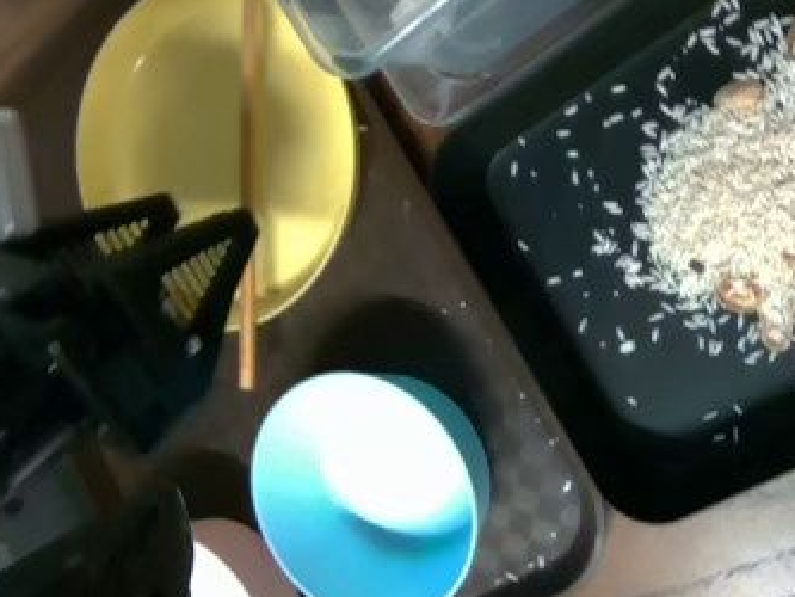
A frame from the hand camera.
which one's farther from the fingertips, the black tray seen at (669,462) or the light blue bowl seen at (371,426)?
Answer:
the light blue bowl
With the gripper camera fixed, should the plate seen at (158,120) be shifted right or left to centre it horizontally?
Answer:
right
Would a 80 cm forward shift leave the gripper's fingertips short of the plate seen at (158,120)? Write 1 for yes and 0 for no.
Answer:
0
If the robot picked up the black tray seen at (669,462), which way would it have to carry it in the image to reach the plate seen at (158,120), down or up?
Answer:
up
